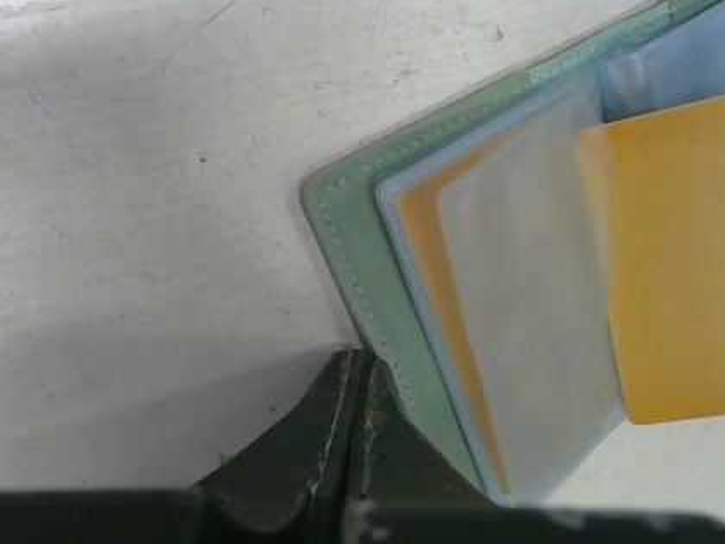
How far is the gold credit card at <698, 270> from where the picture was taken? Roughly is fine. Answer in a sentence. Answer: The gold credit card at <698, 270> is at a depth of 16 cm.
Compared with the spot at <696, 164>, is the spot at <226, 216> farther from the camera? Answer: No
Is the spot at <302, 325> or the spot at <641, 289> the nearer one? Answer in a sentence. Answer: Between the spot at <302, 325> and the spot at <641, 289>, the lens is nearest to the spot at <302, 325>.
